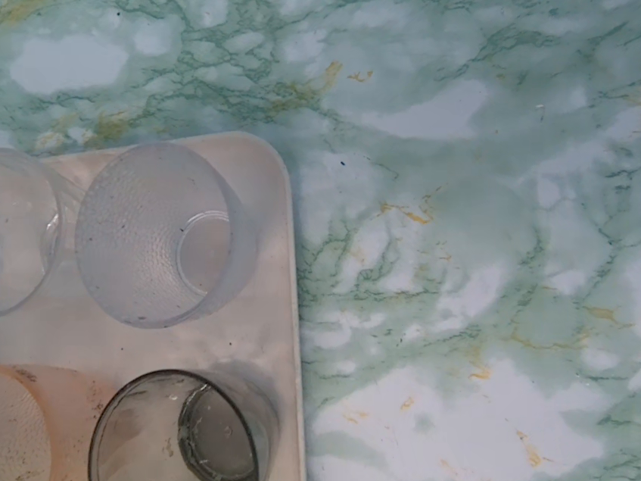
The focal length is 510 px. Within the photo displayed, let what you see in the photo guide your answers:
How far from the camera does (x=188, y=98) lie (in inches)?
11.95

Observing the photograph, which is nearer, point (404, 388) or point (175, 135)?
point (404, 388)

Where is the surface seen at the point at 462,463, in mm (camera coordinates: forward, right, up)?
(257, 68, -103)

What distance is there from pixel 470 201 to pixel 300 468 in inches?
6.11

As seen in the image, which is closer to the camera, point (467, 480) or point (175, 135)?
point (467, 480)

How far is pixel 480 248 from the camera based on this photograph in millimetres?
270

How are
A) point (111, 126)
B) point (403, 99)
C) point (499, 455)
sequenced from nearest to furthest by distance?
point (499, 455)
point (403, 99)
point (111, 126)

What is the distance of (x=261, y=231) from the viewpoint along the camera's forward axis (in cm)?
28.1

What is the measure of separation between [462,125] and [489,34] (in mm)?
48

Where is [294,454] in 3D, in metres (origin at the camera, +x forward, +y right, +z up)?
(0.262, -0.014, -0.104)

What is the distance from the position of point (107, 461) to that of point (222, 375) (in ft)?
0.256

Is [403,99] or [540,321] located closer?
[540,321]

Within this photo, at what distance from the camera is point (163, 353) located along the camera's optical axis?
281 mm

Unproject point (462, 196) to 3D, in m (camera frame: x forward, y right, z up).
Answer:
(0.274, 0.072, 0.021)

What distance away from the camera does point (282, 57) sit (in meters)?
0.299

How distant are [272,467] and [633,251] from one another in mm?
203

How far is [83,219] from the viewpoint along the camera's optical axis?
212 millimetres

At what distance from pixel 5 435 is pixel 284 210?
16.6 centimetres

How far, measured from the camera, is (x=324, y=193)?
28.4cm

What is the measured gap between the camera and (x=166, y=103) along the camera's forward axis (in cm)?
30.5

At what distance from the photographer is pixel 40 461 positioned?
20.1 centimetres

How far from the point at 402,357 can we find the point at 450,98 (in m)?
0.131

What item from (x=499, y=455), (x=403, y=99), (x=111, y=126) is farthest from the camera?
(x=111, y=126)
